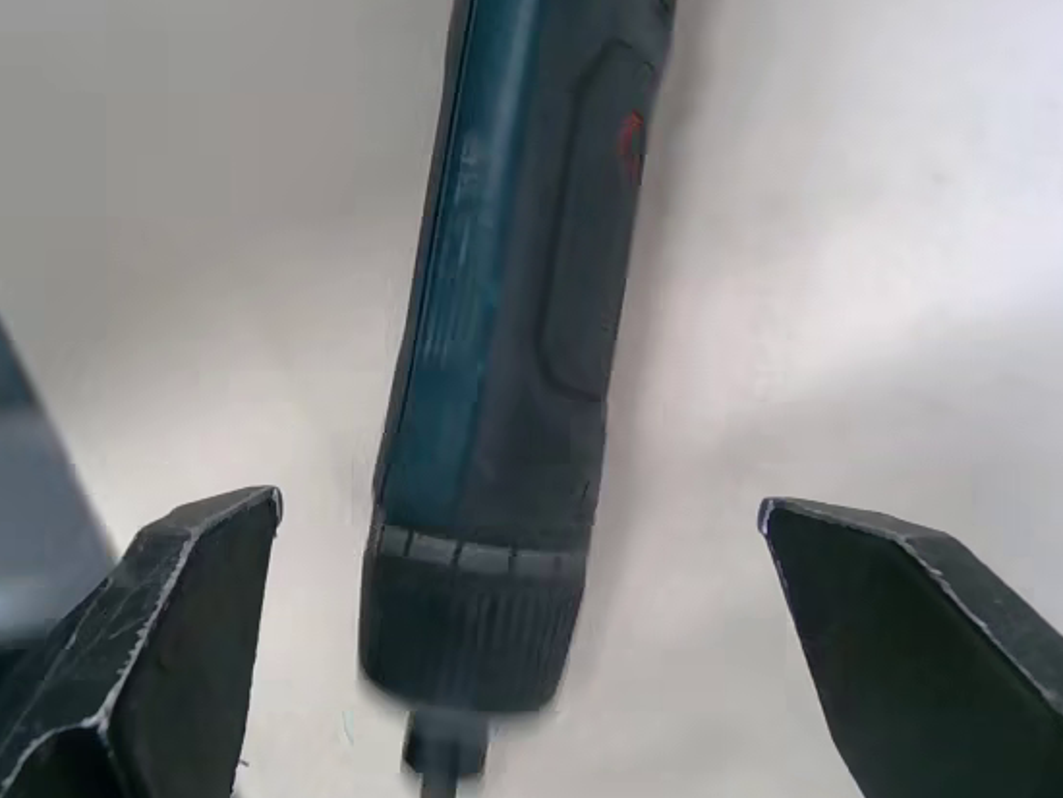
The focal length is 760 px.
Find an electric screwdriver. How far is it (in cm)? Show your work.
Pixel: (488, 476)
Edges: (395, 375), (605, 408)
Apparent span = √((605 − 395)² + (408 − 375)²) = 213 px
True span ≈ 3.1 cm
Depth = focal length × true span / apparent span = 760 × 3.1 / 213 = 11.1 cm
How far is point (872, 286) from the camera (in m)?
0.13
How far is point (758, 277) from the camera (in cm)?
13.6
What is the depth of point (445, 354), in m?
0.10
